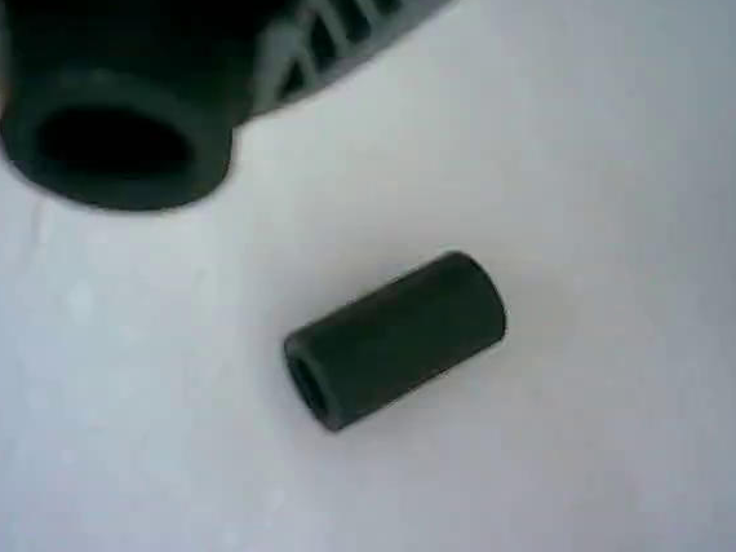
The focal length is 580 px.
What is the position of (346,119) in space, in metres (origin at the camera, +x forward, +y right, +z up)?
(0.229, -0.008, 0.061)

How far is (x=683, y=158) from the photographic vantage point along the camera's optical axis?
214mm

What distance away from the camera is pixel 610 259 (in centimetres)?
22.1

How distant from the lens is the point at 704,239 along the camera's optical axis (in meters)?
0.21

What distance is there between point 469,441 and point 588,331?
2.46 inches

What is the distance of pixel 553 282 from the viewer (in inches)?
8.82

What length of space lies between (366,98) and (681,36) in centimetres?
11.3

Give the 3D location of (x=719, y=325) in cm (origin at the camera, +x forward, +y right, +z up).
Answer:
(21.7, 12.7, -1.8)

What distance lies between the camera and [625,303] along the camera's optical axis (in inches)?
8.70

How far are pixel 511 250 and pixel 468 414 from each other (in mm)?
67

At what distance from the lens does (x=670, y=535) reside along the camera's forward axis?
22.6cm

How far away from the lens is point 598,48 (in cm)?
21.4

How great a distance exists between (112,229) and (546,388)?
0.612 feet

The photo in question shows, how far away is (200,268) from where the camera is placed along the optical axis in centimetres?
24.2

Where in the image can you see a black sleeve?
(111,137)
